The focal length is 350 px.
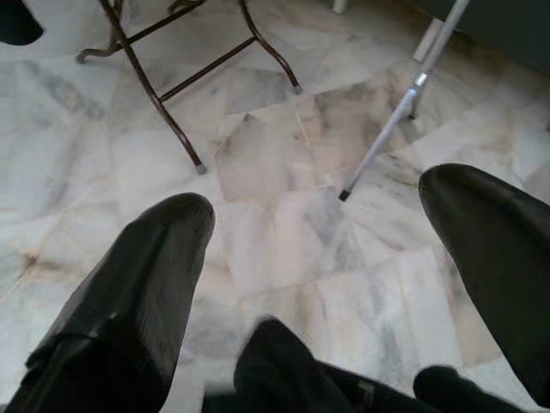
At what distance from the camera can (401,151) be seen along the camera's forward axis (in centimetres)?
112.3

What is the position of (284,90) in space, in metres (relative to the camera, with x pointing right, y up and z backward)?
(0.034, 0.380, -1.184)

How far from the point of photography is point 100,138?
102.7cm

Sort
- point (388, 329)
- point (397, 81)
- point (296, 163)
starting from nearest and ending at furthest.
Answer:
1. point (388, 329)
2. point (296, 163)
3. point (397, 81)

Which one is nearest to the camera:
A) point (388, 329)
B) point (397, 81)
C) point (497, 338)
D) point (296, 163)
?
point (497, 338)

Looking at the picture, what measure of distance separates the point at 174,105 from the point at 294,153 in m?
0.413

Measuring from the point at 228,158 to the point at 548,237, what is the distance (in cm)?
99.9

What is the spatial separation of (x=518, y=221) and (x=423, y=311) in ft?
3.062

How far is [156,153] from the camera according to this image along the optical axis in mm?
1020

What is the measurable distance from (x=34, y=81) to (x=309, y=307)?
1.090m

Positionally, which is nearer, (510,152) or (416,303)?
(416,303)

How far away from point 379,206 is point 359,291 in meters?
0.260

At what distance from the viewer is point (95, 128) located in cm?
104.1

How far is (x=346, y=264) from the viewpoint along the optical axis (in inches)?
36.60

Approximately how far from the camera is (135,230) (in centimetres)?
7.2

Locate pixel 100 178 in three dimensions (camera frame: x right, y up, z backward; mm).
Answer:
(-488, 67, -969)

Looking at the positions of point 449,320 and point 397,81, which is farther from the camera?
point 397,81

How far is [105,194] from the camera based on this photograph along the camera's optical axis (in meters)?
0.950

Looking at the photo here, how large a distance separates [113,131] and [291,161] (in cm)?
54.4

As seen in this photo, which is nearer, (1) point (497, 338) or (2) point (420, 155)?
(1) point (497, 338)

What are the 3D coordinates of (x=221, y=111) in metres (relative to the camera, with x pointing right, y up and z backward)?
(-0.172, 0.291, -1.113)

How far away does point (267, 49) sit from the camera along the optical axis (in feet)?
3.672

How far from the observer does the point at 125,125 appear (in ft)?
3.464
